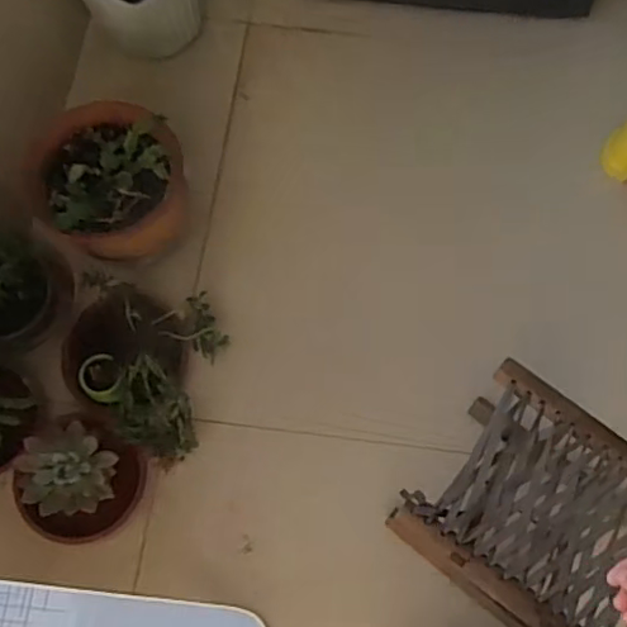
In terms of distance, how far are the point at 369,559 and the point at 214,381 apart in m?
0.435

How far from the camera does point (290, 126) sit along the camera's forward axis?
1.471 m

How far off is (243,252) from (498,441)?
0.694 m

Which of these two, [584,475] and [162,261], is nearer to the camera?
[584,475]

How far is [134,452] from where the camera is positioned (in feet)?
4.072

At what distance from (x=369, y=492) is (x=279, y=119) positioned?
74.7cm

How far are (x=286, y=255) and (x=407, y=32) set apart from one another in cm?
50.8

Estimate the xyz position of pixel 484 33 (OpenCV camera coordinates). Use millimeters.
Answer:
(348, -560, 1464)

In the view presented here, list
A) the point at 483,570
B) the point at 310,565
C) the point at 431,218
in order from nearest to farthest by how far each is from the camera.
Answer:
the point at 483,570 → the point at 310,565 → the point at 431,218

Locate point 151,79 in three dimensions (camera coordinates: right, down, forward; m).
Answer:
(-0.309, -0.454, 1.497)

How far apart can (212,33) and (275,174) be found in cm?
32.0

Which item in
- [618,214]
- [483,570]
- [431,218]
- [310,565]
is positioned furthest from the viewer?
[431,218]

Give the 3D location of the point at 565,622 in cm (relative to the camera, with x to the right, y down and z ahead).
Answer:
(31.2, 38.2, 83.4)

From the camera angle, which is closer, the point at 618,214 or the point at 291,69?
the point at 618,214

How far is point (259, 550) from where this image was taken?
121.3 cm

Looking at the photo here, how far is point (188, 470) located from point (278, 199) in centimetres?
55.7

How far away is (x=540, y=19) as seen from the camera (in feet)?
4.740

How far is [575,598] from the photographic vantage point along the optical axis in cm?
84.5

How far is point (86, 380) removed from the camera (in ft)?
4.068

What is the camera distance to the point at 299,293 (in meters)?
1.459

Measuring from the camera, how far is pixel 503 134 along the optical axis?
57.78 inches

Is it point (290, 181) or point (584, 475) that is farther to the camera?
point (290, 181)

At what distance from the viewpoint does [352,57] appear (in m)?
1.485
